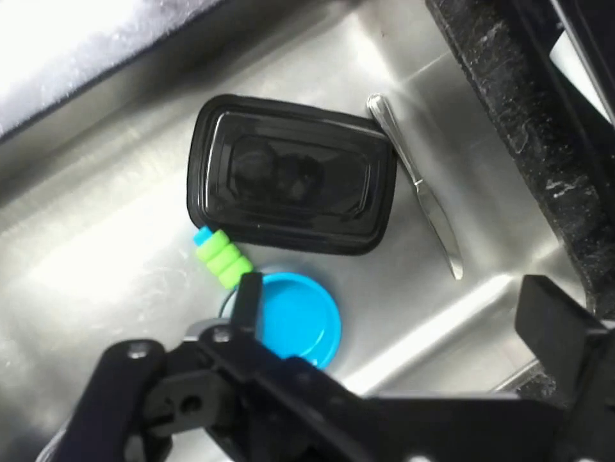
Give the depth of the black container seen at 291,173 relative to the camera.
45.7 centimeters
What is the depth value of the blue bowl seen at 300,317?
52.5 centimeters
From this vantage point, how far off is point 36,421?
49.2 centimeters
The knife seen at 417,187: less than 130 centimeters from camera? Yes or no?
Yes
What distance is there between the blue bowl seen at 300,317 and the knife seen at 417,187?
19.5 centimeters
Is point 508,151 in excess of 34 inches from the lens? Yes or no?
No
